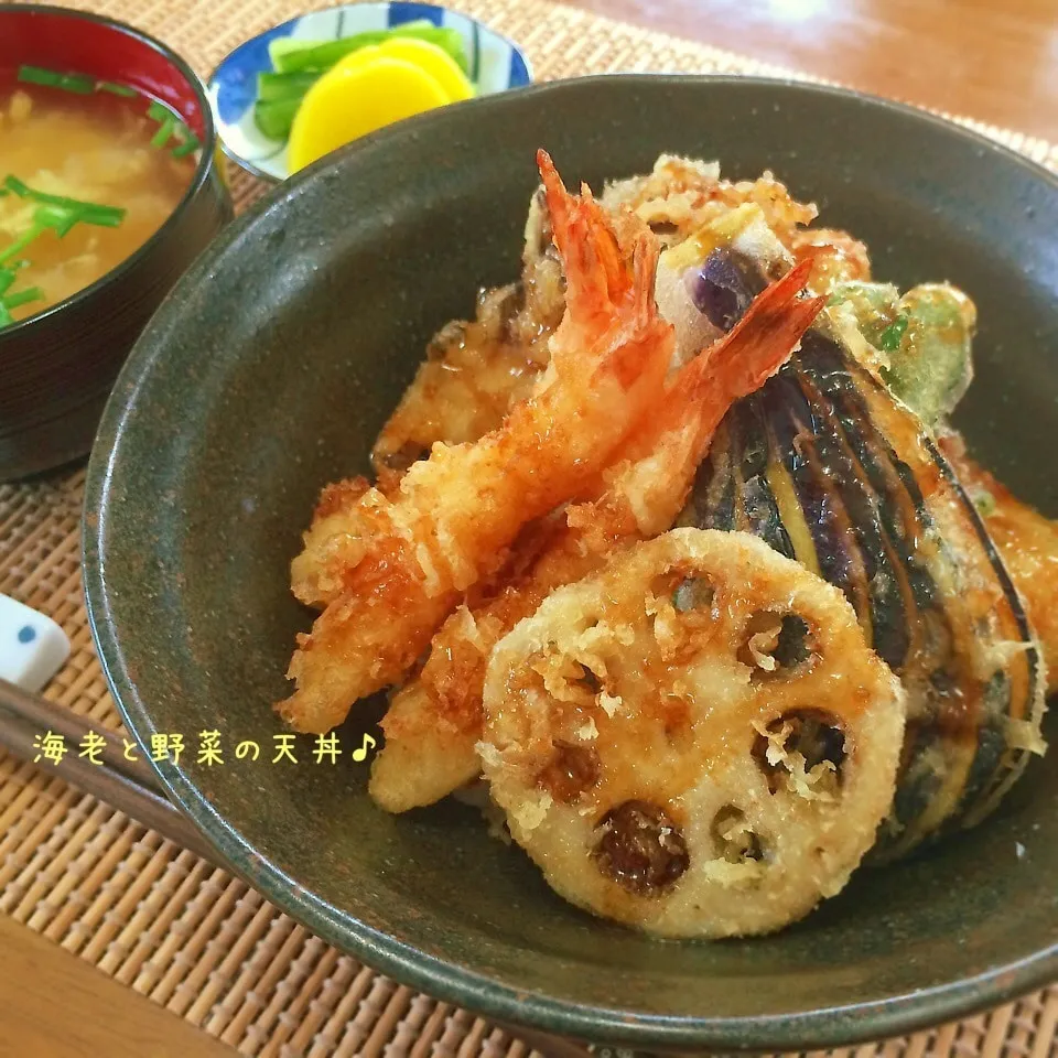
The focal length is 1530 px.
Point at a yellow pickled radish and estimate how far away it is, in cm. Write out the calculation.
Position in the image: (371, 96)
Opposite edges: (290, 136), (451, 58)
Apparent size = √((451 - 290)² + (136 - 58)²) = 179 px
Physical size ≈ 4.2 cm
Distance from the camera = focal length · physical size / apparent size = 1530 · 4.2 / 179 = 35.9 cm
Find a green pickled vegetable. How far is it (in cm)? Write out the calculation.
Position in the image: (322, 58)
Opposite edges: (258, 94), (456, 30)
Apparent size = √((456 - 258)² + (94 - 30)²) = 208 px
Physical size ≈ 5.2 cm
Distance from the camera = focal length · physical size / apparent size = 1530 · 5.2 / 208 = 38.2 cm
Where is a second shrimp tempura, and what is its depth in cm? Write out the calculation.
Position in the image: (485, 473)
Opposite edges: (295, 724), (657, 248)
Apparent size = √((657 - 295)² + (724 - 248)²) = 598 px
Physical size ≈ 9.9 cm
Distance from the camera = focal length · physical size / apparent size = 1530 · 9.9 / 598 = 25.3 cm
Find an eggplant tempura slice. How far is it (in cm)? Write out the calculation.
Position in the image: (892, 573)
Opposite edges: (781, 370), (1006, 789)
Apparent size = √((1006 - 781)² + (789 - 370)²) = 476 px
Physical size ≈ 7.6 cm
Distance from the camera = focal length · physical size / apparent size = 1530 · 7.6 / 476 = 24.4 cm
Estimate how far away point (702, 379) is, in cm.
24.6
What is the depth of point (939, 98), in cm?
42.0
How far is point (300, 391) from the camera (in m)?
0.290
